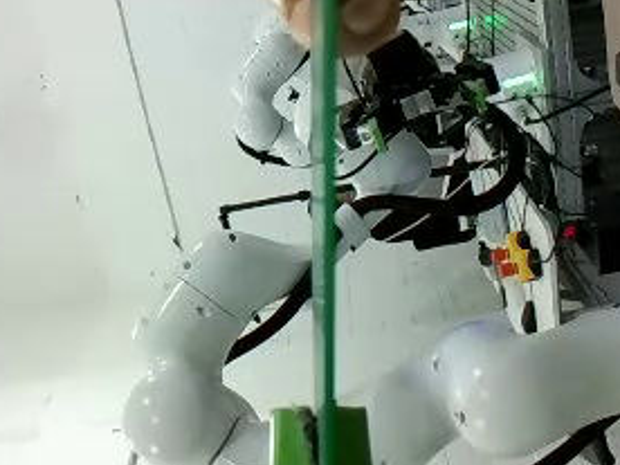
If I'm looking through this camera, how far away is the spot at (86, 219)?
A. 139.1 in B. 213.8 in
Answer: B. 213.8 in
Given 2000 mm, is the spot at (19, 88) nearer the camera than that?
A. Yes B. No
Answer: B. No
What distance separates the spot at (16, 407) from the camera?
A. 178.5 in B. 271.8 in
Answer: A. 178.5 in
